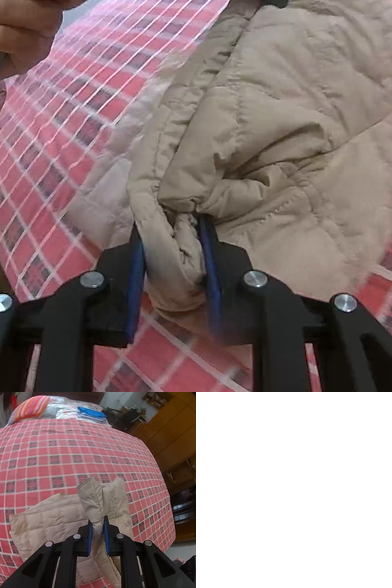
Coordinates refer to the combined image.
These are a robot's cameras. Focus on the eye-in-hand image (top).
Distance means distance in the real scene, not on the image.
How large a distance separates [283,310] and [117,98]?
1.445 feet

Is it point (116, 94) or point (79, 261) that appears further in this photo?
point (116, 94)

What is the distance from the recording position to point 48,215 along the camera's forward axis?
38.0cm

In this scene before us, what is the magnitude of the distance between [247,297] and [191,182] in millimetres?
62

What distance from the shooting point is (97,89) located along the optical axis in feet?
1.56

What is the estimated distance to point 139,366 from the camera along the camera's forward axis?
10.16 inches

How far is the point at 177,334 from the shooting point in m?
0.26

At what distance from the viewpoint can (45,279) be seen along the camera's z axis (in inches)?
13.17

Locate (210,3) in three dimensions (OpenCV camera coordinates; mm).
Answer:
(35, -375, 503)

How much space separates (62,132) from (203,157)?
400 mm

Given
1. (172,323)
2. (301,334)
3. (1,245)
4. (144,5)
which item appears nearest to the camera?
(301,334)

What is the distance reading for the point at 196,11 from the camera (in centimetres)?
50.2

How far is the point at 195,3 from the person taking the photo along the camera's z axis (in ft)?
1.70

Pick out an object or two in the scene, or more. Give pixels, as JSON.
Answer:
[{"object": "jacket", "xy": [309, 104]}]

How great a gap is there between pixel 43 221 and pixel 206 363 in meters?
0.28

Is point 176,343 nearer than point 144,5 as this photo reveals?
Yes

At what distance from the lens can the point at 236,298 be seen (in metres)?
0.08

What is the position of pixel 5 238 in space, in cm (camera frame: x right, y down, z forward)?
(-29.0, 7.6, 39.2)
